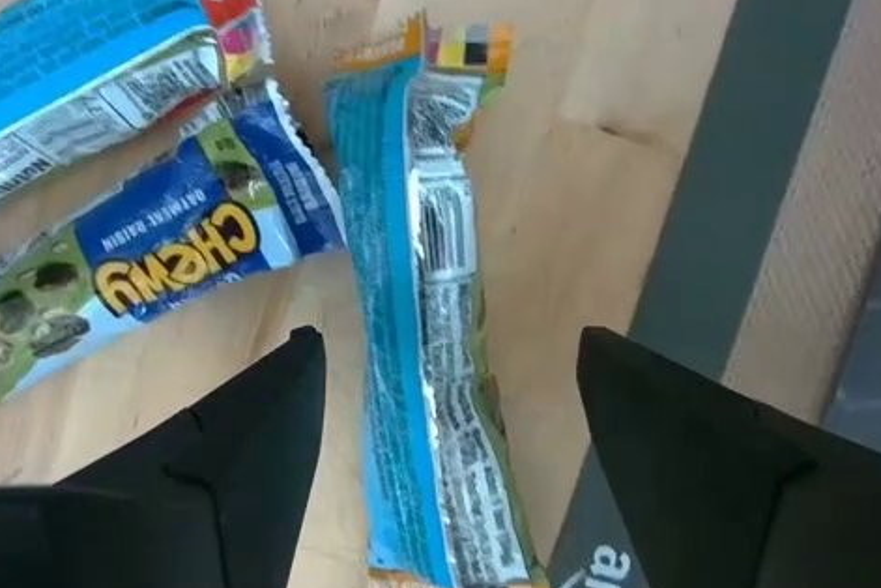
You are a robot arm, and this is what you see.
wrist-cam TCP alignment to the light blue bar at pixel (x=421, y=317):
0.8 centimetres to the left and 0.4 centimetres up
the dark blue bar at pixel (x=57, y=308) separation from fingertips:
8.2 centimetres
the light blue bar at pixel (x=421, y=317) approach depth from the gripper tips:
0.9 centimetres
